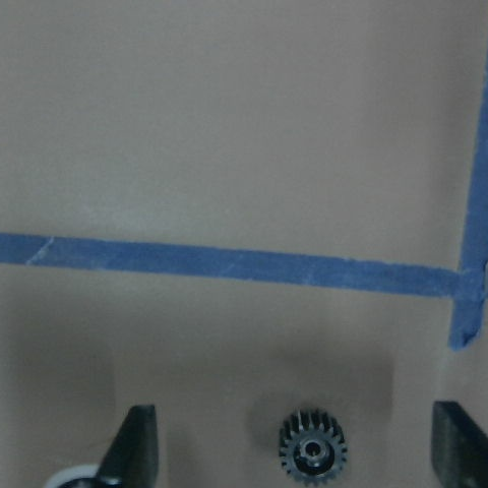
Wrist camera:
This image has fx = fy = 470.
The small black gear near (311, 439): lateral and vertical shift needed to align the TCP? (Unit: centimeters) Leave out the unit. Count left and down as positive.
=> [-0.6, 0.5]
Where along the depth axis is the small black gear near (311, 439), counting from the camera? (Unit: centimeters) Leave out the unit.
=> 15.4
